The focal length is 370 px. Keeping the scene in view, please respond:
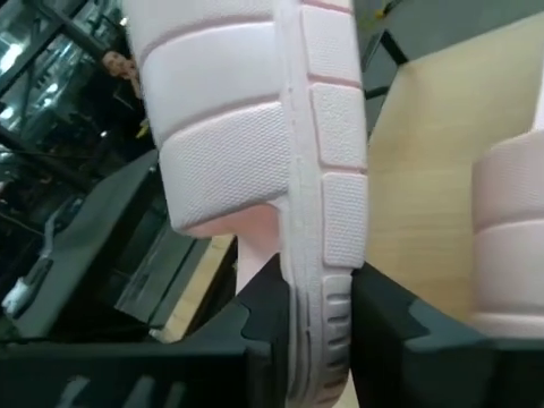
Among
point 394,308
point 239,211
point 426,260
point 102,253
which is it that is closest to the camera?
point 394,308

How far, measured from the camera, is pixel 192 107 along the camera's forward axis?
0.09 meters

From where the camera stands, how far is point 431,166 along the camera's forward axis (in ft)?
0.68

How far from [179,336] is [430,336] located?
22.39 inches

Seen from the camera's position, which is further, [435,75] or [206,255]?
[206,255]

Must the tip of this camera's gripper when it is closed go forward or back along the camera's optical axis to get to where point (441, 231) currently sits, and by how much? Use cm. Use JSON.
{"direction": "forward", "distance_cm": 6.9}

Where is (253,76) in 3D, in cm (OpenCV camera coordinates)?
(-0.4, -3.0, 8.8)

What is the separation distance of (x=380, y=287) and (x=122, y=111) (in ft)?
12.56

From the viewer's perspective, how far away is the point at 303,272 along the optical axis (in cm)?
8.5

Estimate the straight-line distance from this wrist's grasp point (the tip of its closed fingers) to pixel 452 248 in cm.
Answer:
9.3

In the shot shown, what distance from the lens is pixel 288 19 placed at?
87 millimetres

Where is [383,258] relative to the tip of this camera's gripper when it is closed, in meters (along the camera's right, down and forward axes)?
(0.046, 0.011, 0.087)

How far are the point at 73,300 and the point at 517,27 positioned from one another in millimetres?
774

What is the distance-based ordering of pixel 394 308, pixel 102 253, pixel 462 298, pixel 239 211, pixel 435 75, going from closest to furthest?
1. pixel 394 308
2. pixel 239 211
3. pixel 462 298
4. pixel 435 75
5. pixel 102 253

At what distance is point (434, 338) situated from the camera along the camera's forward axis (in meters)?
0.06

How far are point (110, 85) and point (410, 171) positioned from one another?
3790 millimetres

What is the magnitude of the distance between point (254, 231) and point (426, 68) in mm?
222

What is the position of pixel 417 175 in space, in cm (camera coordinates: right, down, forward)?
(8.5, -1.7, 21.1)

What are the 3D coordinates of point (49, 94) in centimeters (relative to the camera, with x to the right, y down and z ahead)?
(-193.3, -95.0, 322.7)

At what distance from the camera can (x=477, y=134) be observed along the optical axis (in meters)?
0.20

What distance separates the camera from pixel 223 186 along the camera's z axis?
9.2 cm

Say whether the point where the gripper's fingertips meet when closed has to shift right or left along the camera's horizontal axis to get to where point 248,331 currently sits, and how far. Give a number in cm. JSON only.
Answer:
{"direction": "left", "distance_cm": 1.8}

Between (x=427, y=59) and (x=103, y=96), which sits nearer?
(x=427, y=59)

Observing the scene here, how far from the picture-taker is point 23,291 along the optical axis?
3.200 ft

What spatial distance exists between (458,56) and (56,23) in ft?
12.86

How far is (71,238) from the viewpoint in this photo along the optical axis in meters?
0.98

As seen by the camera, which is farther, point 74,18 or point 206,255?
point 74,18
